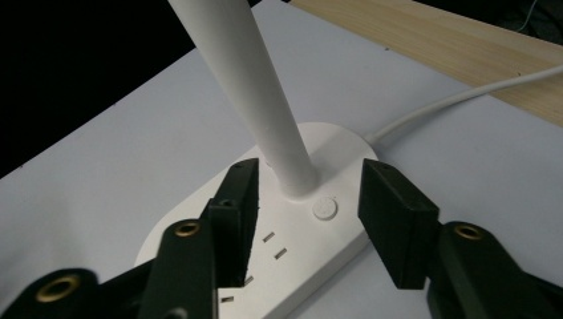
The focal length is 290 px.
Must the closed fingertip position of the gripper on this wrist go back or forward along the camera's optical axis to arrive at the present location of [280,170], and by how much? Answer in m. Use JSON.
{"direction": "forward", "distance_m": 0.048}

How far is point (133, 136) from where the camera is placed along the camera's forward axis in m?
0.317

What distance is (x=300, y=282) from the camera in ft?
0.506

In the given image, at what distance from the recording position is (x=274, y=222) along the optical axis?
0.177 m

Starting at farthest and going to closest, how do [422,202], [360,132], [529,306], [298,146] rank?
1. [360,132]
2. [298,146]
3. [422,202]
4. [529,306]

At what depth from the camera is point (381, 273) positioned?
172 millimetres

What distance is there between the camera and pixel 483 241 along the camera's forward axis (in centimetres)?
6.3

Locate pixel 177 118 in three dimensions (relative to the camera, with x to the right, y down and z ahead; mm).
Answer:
(-112, -43, 310)

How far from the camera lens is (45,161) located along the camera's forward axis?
1.115 feet

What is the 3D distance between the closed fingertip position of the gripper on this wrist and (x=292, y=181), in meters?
0.055

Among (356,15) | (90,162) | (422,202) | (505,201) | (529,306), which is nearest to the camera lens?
(529,306)

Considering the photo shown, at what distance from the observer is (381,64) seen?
10.40 inches

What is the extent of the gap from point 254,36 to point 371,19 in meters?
0.278

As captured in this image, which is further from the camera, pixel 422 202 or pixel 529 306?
pixel 422 202

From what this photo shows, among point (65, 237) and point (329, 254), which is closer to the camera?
point (329, 254)

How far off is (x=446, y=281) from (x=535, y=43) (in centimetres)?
28.8

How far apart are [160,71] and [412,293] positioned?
0.402 m

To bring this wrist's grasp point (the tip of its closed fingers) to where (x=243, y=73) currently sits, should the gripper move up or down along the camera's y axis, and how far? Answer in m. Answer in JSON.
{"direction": "up", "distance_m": 0.038}

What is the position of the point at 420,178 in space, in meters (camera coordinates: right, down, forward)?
(0.095, 0.013, 0.197)

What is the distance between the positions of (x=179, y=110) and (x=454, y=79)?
265 mm

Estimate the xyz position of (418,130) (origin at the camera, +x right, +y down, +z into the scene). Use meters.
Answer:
(0.104, -0.021, 0.217)

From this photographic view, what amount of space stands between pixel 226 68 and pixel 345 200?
0.346 feet

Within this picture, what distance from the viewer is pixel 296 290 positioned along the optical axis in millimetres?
154

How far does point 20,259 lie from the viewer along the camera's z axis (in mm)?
266

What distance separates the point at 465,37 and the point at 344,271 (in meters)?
0.249

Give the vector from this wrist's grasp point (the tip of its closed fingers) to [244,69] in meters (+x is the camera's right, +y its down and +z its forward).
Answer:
(-0.022, -0.039, -0.007)

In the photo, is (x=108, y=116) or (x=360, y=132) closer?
(x=360, y=132)
